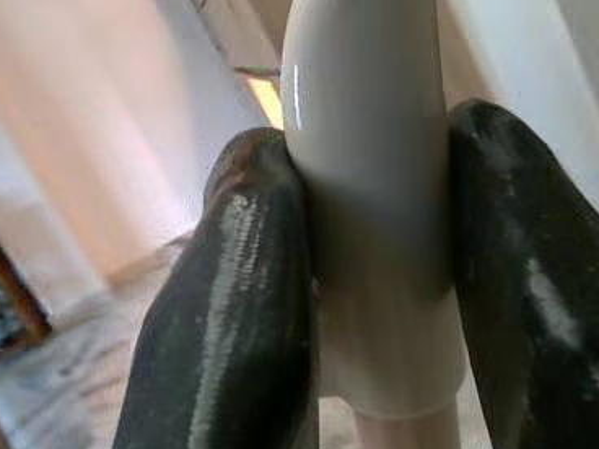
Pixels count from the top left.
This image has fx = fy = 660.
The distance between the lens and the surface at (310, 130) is 80 mm.
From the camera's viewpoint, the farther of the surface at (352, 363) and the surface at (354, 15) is the surface at (352, 363).
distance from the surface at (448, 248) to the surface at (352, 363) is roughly 24 mm
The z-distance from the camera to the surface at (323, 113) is 78 mm.
